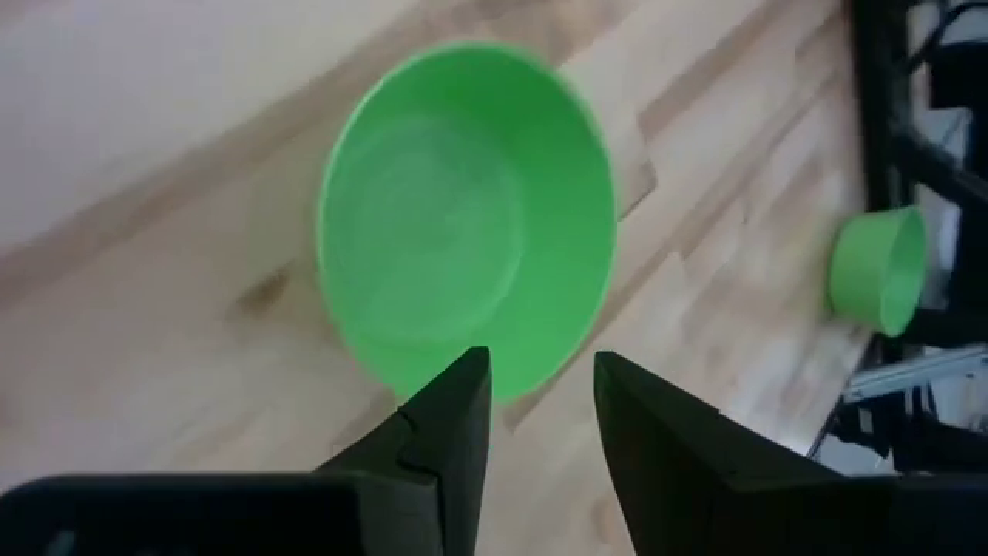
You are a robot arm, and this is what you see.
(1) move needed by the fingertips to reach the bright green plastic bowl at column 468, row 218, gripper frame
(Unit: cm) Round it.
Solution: 2 cm to the left; 1 cm up; 12 cm forward
